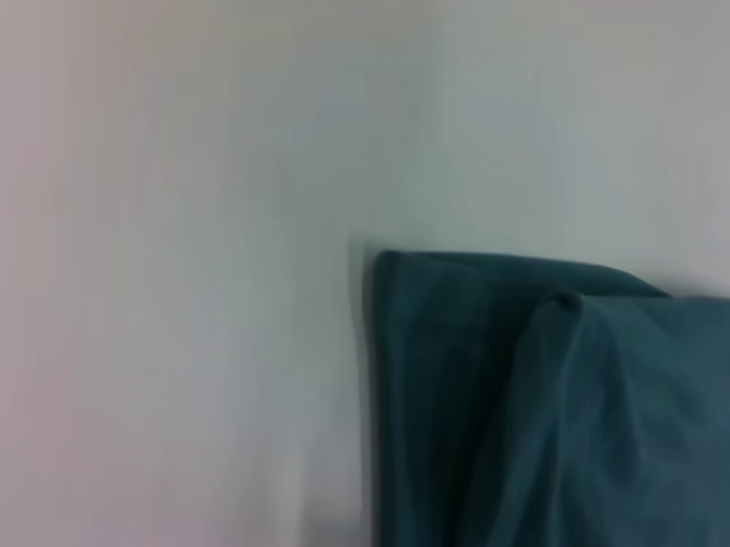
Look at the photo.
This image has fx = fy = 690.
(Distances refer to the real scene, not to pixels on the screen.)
> Report the point-to-point distance between pixel x=41, y=333 and pixel x=554, y=422. Reply in plain English.
Around 145 millimetres.
> Which one's nearer, pixel x=554, y=422 or pixel x=73, y=415? Reply in plain English.
Pixel x=73, y=415 is closer to the camera.
> Along the viewing direction, how far away is pixel x=311, y=463? Reply in plain English.
Roughly 180 millimetres from the viewpoint.
